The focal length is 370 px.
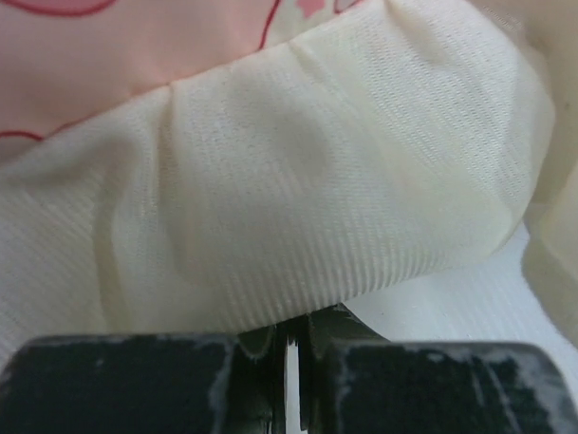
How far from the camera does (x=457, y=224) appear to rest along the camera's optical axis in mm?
100

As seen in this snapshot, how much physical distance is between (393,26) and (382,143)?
3.6 centimetres

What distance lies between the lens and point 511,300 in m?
0.191

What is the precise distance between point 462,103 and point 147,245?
9.2 cm

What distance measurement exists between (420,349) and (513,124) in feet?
0.318

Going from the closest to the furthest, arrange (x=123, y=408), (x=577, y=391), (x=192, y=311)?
(x=123, y=408) < (x=192, y=311) < (x=577, y=391)

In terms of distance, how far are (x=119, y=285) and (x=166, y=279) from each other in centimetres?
1.1

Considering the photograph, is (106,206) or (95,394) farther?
(106,206)

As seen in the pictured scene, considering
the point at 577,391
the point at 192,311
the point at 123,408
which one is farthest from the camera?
the point at 577,391

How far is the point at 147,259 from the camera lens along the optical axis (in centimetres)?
8.9

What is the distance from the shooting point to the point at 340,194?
90 mm

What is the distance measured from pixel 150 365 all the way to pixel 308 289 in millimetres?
58

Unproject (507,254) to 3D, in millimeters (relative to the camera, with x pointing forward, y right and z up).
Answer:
(200, 121, -21)

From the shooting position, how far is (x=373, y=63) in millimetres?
102

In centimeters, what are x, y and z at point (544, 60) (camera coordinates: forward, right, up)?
(11.1, 7.9, 4.9)

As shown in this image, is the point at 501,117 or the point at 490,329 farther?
the point at 490,329

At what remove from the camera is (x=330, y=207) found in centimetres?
8.9

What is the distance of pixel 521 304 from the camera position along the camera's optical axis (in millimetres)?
191

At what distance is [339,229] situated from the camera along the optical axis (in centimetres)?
8.8

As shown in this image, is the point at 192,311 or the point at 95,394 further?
the point at 192,311

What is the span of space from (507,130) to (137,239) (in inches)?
4.11

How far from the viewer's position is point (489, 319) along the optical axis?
18.7 cm

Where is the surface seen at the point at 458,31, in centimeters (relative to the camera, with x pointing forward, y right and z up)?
(10.3, 4.8, 5.3)
